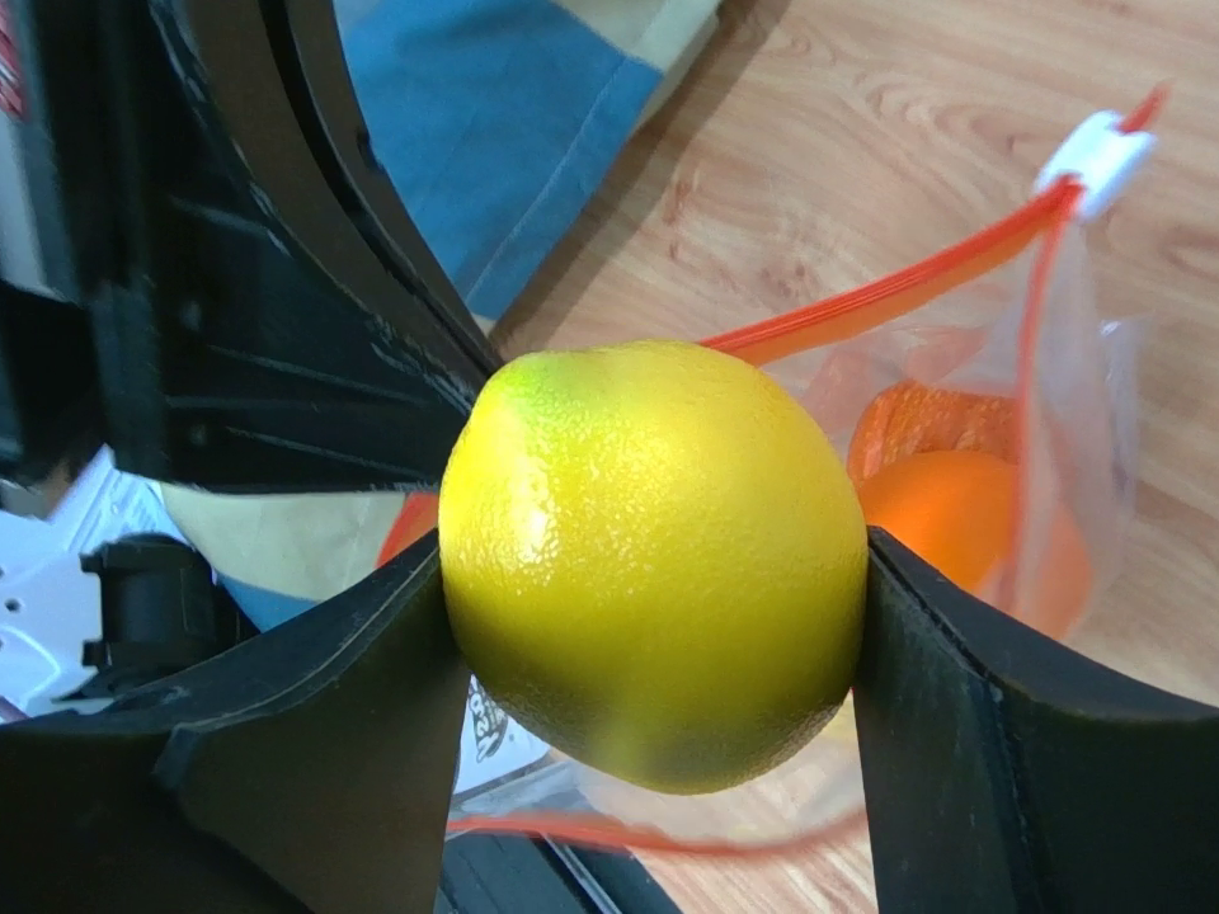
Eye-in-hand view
distance camera to the lemon: 4.0 in
the lemon span across: 2.4 in
